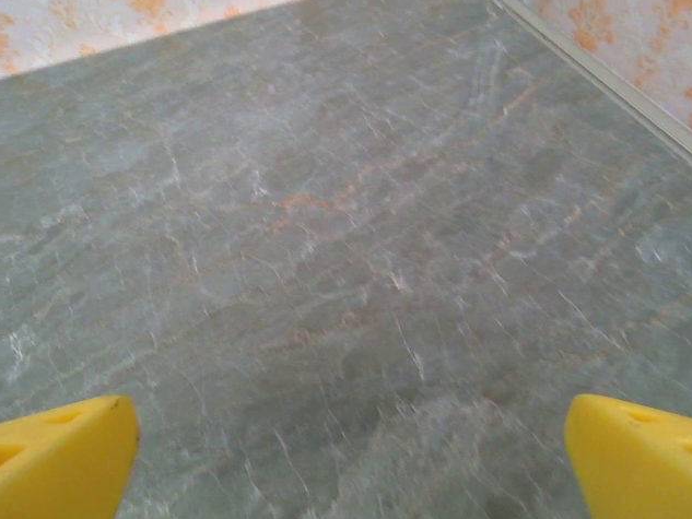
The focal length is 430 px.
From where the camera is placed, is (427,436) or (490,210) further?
(490,210)

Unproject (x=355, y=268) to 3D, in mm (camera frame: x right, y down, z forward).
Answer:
(5, 4, 210)

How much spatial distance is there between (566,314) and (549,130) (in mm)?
125

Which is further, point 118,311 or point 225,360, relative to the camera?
point 118,311

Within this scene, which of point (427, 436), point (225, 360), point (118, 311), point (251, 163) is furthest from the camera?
point (251, 163)

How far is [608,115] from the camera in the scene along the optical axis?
253 mm

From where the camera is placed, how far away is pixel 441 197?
9.09 inches

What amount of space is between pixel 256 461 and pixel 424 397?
69 mm

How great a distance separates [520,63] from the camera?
296mm

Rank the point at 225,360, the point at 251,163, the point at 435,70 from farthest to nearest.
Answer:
the point at 435,70 > the point at 251,163 > the point at 225,360

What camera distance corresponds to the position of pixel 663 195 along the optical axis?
0.698 ft

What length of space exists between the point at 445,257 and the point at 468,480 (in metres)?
0.10

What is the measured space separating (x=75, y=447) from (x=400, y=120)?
248mm

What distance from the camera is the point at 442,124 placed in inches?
10.54

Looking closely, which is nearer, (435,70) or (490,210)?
(490,210)

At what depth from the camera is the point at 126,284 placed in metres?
0.22

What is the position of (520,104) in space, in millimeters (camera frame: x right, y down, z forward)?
(112, -99, 270)

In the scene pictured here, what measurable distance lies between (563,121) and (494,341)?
0.16m

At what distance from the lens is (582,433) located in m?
0.09

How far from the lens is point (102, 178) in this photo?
27.8 cm

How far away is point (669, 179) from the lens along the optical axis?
0.22 m

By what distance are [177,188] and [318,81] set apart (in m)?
0.13

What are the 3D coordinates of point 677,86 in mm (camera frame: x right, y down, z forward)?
(243, -127, 308)
